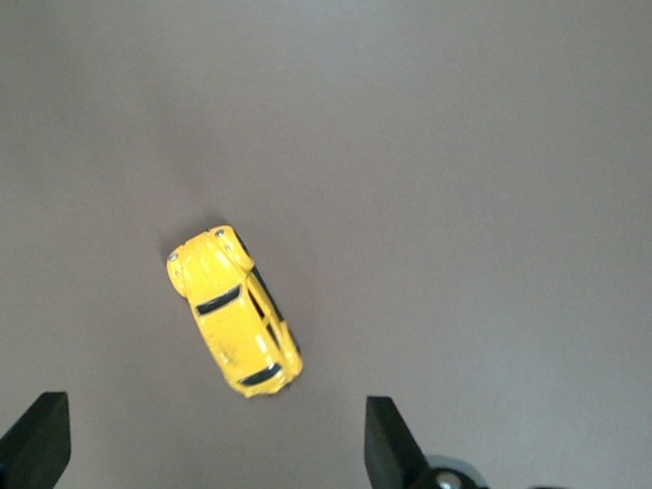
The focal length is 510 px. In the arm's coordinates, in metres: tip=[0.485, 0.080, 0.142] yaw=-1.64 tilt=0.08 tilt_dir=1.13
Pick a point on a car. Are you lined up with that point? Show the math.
Car: pixel (236, 329)
Where the gripper would land: (247, 314)
Offset right in the image ≈ -0.006 m
Offset up in the image ≈ -0.008 m
Image right, in the arm's axes = (cos(yaw), sin(yaw)) = (cos(-1.64), sin(-1.64)) = (-0.069, -0.998)
Image up, in the arm's axes = (-sin(yaw), cos(yaw)) = (0.998, -0.069)
Move = offset right · image right + offset up · image up = -0.006 · (-0.069, -0.998) + (-0.008) · (0.998, -0.069) = (-0.008, 0.007) m
Goal = tip + move = (0.485, 0.080) + (-0.008, 0.007) = (0.477, 0.087) m
Length of the move = √((-0.008)² + 0.007²) = 0.011 m
Lined up (within 0.02 m)? 0.011 < 0.02, so yes
